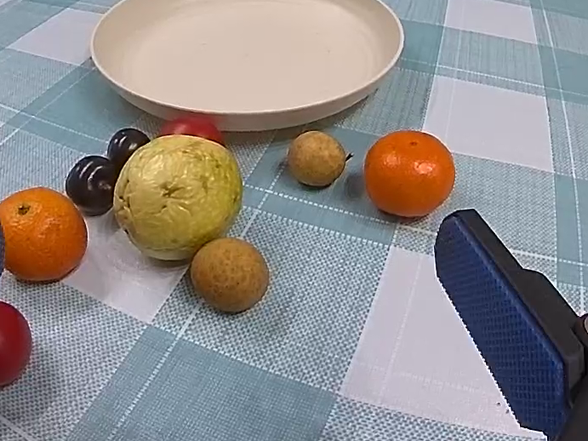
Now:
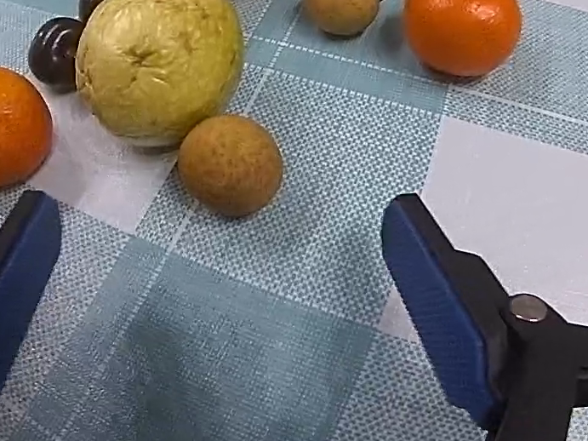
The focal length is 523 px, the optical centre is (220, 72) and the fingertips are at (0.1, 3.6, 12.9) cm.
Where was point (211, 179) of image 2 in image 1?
[217, 281]
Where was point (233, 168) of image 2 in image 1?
[234, 274]
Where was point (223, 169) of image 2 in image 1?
[227, 275]
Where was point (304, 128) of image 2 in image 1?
[283, 254]
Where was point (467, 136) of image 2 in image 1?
[410, 261]
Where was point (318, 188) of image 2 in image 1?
[294, 296]
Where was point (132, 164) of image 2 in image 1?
[149, 273]
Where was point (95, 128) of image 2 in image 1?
[120, 244]
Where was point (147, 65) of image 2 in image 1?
[175, 197]
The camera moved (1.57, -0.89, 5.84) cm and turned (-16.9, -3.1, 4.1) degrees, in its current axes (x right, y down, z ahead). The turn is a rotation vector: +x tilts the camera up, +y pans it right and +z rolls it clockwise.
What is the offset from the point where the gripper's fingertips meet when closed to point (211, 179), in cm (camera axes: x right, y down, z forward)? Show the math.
Same point in image 1: (217, 281)
Lens distortion: too large to triangulate
Depth ≈ 14.5 cm
Right of the camera = (x - centre x) · depth / focal length = (211 - 220) · 14.5 / 523 = -0.2 cm
Down from the camera = (y - centre y) · depth / focal length = (179 - 72) · 14.5 / 523 = 3.0 cm
From the fingertips = (right, down, depth) - fingertips = (-0.2, 3.0, 14.5) - (0.1, 3.6, 12.9) = (-0.3, -0.6, 1.6) cm
Is that point where the fingertips would close? no
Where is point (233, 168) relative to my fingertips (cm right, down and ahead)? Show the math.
Same point in image 1: (234, 274)
Lens distortion: too large to triangulate
Depth ≈ 14.3 cm
Right of the camera = (x - centre x) · depth / focal length = (233 - 220) · 14.3 / 523 = 0.4 cm
Down from the camera = (y - centre y) · depth / focal length = (168 - 72) · 14.3 / 523 = 2.6 cm
From the fingertips = (right, down, depth) - fingertips = (0.4, 2.6, 14.3) - (0.1, 3.6, 12.9) = (0.3, -1.0, 1.4) cm
Is that point where the fingertips would close? no
